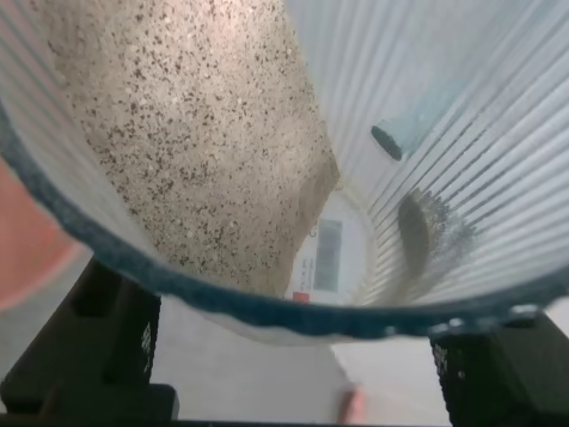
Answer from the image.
Which is further into the scene, the point at x=267, y=352 or the point at x=2, y=358?

The point at x=267, y=352.

Which is further into the scene, the point at x=202, y=342 or the point at x=11, y=285?

The point at x=202, y=342.

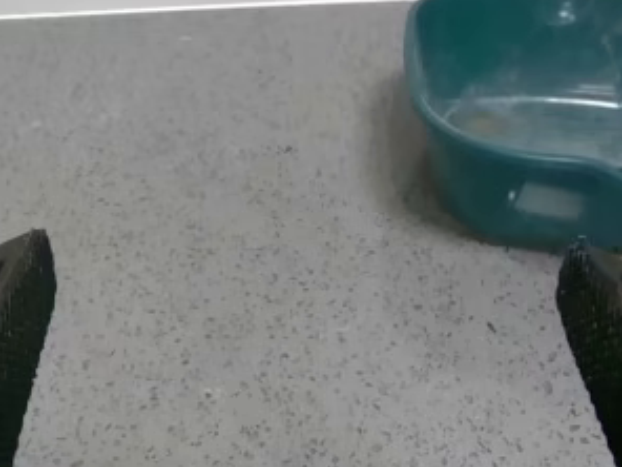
Which is further into the scene, the point at x=125, y=268 or the point at x=30, y=99?

The point at x=30, y=99.

Which is further into the scene, the point at x=217, y=5 or the point at x=188, y=352?

The point at x=217, y=5.

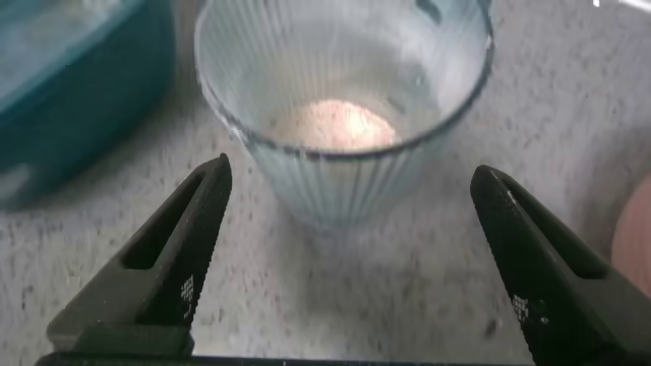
Which is further into the scene, the point at x=637, y=212 or the point at x=497, y=104?

The point at x=497, y=104.

Which is further into the scene, the point at x=391, y=352 or the point at x=432, y=218?

The point at x=432, y=218.

